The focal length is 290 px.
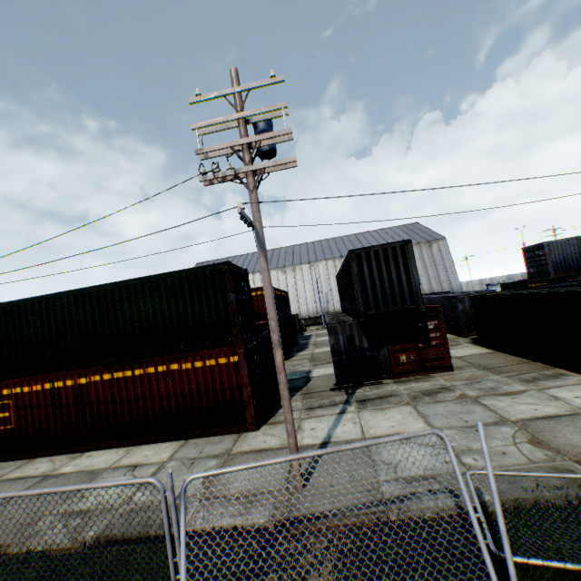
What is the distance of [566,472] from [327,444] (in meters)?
5.11

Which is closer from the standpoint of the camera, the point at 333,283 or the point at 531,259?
the point at 531,259

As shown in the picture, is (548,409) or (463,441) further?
(548,409)

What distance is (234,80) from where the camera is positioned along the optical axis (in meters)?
6.97

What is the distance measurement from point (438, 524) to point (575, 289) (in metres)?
11.9

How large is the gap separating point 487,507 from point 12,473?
1389 centimetres

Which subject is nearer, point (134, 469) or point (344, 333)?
point (134, 469)

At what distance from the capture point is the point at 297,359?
2227 centimetres

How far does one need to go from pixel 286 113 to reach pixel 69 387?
39.4 feet

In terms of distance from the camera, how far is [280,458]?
3.84 metres

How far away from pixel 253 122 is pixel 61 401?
1193cm

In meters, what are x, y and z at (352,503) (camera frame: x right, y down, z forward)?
(1.23, 4.20, 5.73)

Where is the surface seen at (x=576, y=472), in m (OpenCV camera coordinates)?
(5.49, 3.49, 5.57)

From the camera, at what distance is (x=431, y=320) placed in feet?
43.6

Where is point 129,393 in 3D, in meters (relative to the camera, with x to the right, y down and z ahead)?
(-5.89, 3.77, 10.62)

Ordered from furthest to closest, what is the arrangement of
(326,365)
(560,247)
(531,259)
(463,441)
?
(531,259)
(560,247)
(326,365)
(463,441)

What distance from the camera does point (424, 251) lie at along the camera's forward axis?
4838cm

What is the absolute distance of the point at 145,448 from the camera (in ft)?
33.0

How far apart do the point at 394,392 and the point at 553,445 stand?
539 cm

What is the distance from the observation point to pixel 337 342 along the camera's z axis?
13.8 meters

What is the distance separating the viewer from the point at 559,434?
6910 mm

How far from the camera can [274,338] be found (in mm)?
6602

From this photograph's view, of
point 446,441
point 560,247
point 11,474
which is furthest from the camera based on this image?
point 560,247
